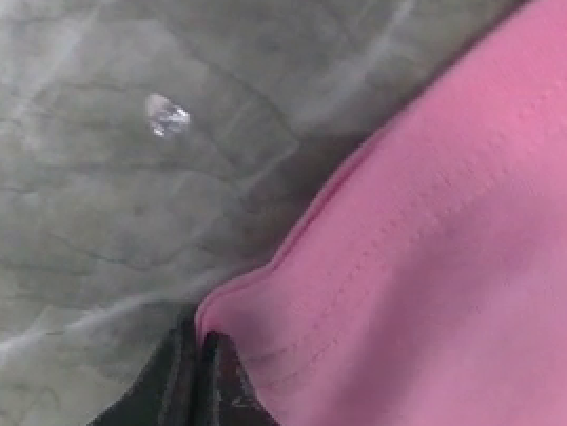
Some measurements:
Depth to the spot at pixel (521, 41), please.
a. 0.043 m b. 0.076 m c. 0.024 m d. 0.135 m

d

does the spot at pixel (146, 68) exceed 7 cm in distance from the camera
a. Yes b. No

a

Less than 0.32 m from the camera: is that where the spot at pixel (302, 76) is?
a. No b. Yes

b

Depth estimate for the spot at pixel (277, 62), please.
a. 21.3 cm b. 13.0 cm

b

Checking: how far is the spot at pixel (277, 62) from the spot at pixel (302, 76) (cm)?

0.5 cm

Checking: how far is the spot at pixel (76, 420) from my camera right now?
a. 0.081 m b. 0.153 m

b

